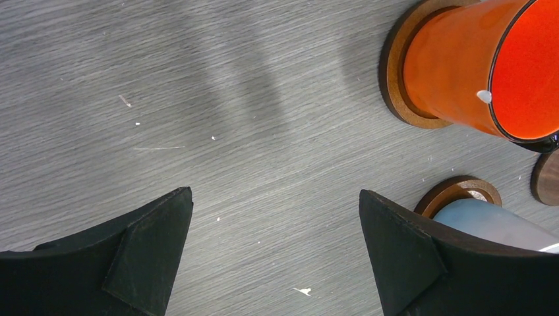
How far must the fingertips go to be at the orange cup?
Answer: 134 millimetres.
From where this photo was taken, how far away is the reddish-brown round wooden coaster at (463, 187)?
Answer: 287 millimetres.
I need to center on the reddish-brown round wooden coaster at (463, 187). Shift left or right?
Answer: Right.
